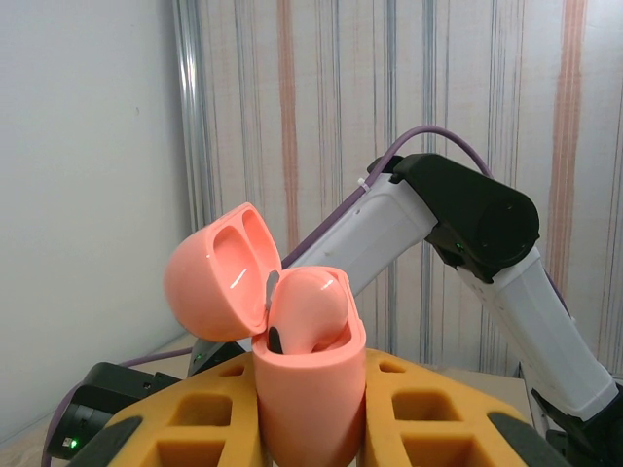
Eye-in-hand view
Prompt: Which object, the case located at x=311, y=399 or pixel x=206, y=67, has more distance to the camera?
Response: Pixel x=206, y=67

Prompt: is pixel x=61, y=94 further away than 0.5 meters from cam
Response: Yes

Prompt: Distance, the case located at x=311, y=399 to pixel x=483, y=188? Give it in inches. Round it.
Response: Approximately 11 inches

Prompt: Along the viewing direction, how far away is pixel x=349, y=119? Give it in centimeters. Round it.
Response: Approximately 80 centimeters

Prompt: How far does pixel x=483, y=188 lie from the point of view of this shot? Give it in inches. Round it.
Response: Approximately 12 inches

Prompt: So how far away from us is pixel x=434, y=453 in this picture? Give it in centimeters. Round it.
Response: Approximately 6 centimeters

